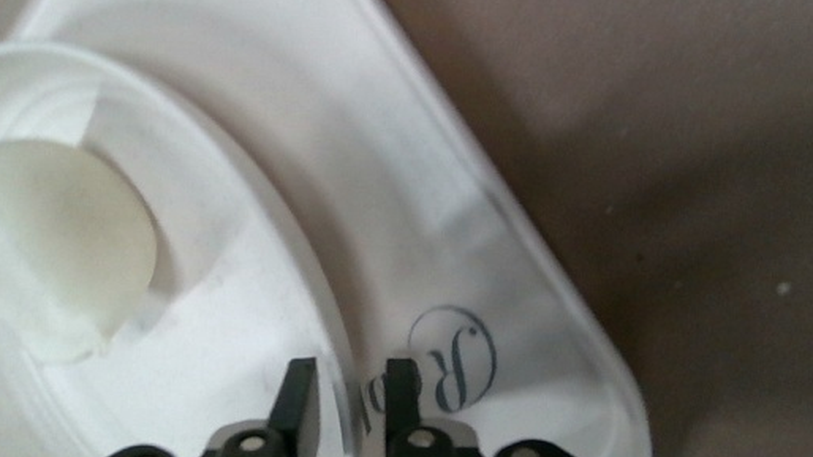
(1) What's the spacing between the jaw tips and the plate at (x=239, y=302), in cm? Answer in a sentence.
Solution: The gap from the gripper tips to the plate at (x=239, y=302) is around 4.1 cm.
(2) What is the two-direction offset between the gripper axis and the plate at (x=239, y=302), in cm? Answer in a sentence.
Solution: The sideways and vertical offset from the gripper's axis to the plate at (x=239, y=302) is 3.2 cm left and 2.0 cm up.
